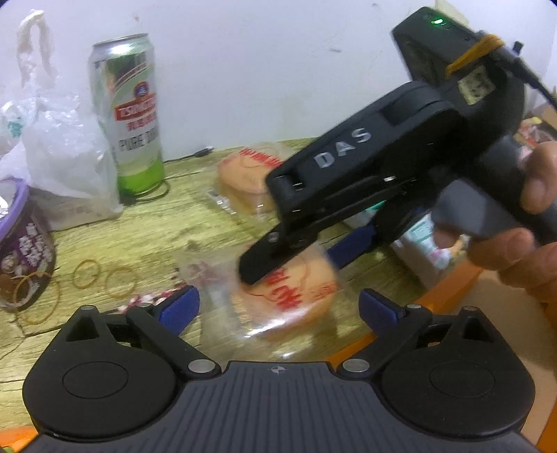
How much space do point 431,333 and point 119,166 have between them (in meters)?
0.27

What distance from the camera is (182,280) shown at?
0.19 m

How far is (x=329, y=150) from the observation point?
0.277 ft

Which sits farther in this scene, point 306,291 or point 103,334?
point 306,291

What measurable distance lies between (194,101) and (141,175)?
0.351 feet

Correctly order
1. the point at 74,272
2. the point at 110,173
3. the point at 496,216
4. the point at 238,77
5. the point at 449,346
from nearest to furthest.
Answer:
the point at 449,346 < the point at 496,216 < the point at 74,272 < the point at 110,173 < the point at 238,77

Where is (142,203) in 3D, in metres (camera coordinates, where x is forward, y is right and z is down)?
(0.245, -0.142, -0.026)

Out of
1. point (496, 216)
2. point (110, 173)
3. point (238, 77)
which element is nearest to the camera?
point (496, 216)

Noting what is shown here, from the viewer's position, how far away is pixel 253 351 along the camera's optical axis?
16.1 centimetres

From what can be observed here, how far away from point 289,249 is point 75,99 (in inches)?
8.38

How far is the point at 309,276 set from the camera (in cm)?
15.6

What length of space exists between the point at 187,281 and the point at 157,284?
25 mm

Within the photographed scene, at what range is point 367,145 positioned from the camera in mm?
80

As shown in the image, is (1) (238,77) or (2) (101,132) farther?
(1) (238,77)

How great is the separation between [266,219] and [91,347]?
0.20 m

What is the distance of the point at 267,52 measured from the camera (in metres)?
0.26

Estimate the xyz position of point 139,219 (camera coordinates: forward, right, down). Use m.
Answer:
(0.229, -0.137, -0.009)

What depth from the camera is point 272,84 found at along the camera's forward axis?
0.980ft

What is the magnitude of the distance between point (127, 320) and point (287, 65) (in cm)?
32.3

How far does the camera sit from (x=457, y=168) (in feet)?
0.32

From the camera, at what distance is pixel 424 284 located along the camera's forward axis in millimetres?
202

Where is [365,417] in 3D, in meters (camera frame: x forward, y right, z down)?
(0.043, 0.018, 0.040)

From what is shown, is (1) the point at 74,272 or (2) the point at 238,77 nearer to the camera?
(1) the point at 74,272
